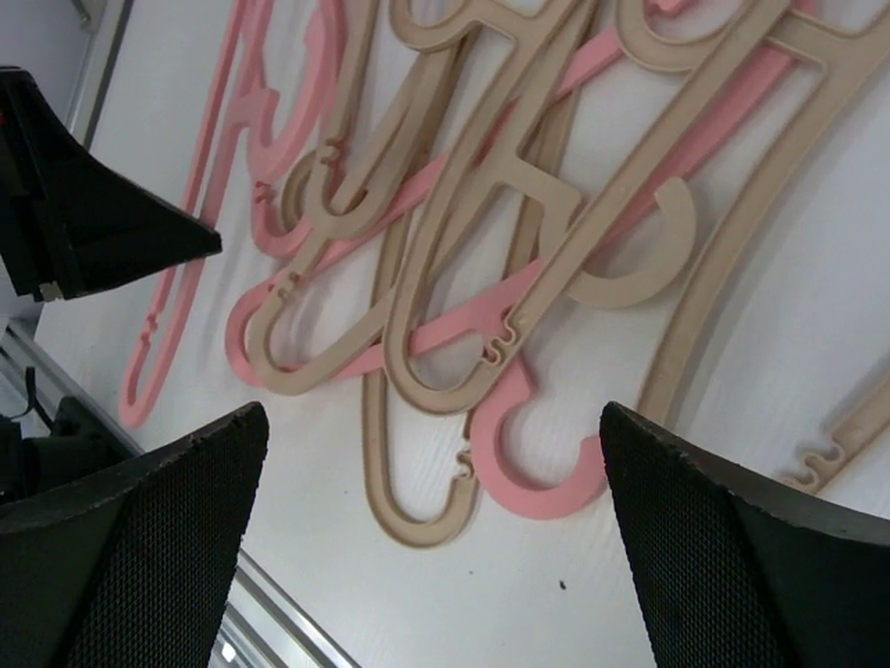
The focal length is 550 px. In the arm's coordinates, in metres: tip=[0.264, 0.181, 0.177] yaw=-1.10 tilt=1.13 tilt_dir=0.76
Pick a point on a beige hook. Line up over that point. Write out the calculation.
Beige hook: pixel (848, 56)
Spot straight below the gripper: (598, 424)
Gap right in the image ≈ 0.124 m
Gap up in the image ≈ 0.157 m
Image right, in the arm's axes = (cos(yaw), sin(yaw)) = (cos(-1.10), sin(-1.10)) = (0.454, -0.891)
Image up, in the arm's axes = (-sin(yaw), cos(yaw)) = (0.891, 0.454)
Move = gap right * image right + gap up * image up = 0.124 * (0.454, -0.891) + 0.157 * (0.891, 0.454) = (0.196, -0.039) m
Target = tip + move = (0.264, 0.181) + (0.196, -0.039) = (0.460, 0.142) m
Distance to move = sqrt(0.196^2 + (-0.039)^2) = 0.200 m
Lined up before moving (within 0.02 m)? 0.200 >= 0.02, so no
